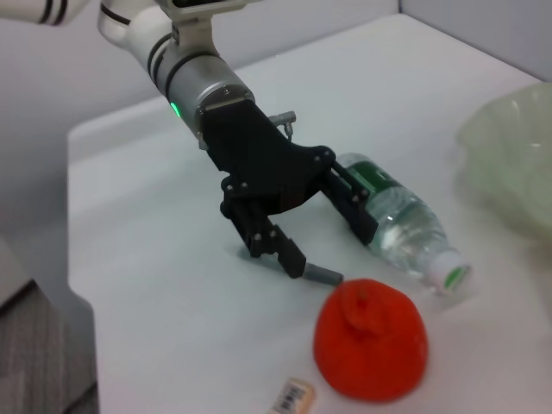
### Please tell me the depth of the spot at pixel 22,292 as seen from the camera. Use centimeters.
roughly 168.0 cm

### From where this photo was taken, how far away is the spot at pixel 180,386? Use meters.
roughly 0.416 m

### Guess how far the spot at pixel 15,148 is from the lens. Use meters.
roughly 0.859 m

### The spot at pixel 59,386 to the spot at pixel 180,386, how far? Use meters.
roughly 1.123 m

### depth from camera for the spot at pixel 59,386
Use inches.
roughly 53.9 in

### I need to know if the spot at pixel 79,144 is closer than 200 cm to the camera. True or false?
true

